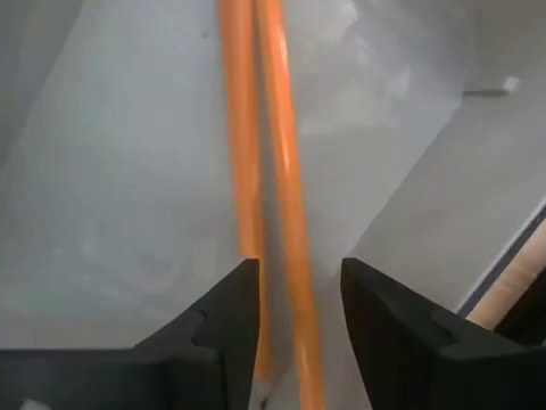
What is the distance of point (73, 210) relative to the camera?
13.4cm

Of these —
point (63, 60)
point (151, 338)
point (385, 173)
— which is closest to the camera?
point (151, 338)

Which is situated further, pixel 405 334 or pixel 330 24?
pixel 330 24

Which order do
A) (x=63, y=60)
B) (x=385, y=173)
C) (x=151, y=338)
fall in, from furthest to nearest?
(x=385, y=173) → (x=63, y=60) → (x=151, y=338)

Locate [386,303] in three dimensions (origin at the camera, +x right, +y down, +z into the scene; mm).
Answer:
(23, 20, 76)

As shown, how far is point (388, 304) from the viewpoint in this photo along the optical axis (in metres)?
0.075

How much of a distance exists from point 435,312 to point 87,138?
12.1 cm

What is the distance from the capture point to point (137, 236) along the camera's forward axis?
140 millimetres

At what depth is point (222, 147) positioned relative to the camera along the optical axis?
137 mm

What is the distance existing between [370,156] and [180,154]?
7.1 centimetres

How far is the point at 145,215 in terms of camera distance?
139 millimetres

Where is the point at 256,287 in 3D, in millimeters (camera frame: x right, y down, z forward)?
(-4, 21, 94)

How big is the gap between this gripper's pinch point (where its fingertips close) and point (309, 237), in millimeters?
40

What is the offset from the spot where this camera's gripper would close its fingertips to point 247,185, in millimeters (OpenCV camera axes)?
(-18, -26, 25)

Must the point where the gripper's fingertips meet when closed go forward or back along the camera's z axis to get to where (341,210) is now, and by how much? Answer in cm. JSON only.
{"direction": "forward", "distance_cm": 3.7}

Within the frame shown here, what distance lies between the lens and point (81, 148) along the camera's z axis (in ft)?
0.423

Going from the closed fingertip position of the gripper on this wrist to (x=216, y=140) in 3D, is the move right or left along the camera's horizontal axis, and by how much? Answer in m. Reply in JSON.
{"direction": "left", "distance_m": 0.029}

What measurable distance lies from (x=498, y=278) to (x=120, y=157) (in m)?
0.161

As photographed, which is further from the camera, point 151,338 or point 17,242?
point 17,242

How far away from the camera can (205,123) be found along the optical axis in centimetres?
13.4

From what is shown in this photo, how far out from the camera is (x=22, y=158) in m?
0.128

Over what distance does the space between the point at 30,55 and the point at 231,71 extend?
0.067 meters

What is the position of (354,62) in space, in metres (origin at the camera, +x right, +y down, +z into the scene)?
(0.029, -0.051, 0.132)

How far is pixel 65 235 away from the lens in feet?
0.446

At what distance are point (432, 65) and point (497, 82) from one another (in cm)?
2.5
